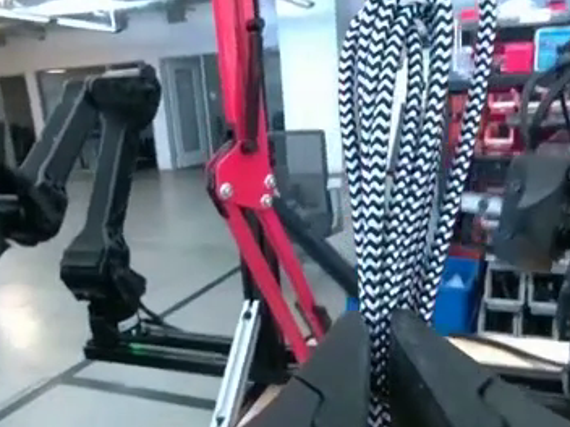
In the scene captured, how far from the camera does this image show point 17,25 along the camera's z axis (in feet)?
17.828

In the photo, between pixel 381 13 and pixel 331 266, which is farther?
pixel 331 266

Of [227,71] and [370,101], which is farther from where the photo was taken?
[227,71]

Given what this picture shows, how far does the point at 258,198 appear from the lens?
15.02 inches

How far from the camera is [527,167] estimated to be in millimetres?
255

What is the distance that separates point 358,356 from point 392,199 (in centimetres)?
4.0

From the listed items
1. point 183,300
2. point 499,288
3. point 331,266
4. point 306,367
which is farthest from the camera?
point 183,300

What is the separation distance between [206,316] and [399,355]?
10.088ft

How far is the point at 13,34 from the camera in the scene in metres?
5.444

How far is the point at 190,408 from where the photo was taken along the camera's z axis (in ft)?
7.236

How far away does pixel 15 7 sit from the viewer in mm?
5335

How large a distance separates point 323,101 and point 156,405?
3.585 metres

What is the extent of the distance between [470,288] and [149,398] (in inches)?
58.80

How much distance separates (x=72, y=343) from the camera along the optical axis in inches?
116.57

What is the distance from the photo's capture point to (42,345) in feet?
9.734

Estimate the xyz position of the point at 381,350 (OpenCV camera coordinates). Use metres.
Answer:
(0.017, 0.024, 0.091)

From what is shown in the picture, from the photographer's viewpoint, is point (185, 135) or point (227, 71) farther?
point (185, 135)

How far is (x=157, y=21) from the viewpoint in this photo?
5.367 meters

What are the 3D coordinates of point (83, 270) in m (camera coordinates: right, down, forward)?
(-0.256, 0.074, 0.681)

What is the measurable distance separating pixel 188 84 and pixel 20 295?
2630 mm

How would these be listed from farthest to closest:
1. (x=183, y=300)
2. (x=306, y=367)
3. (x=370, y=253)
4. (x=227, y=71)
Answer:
(x=183, y=300) → (x=227, y=71) → (x=370, y=253) → (x=306, y=367)

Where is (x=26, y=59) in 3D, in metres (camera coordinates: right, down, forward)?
(-2.570, -1.538, 5.468)

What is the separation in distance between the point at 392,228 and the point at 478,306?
2.305 metres
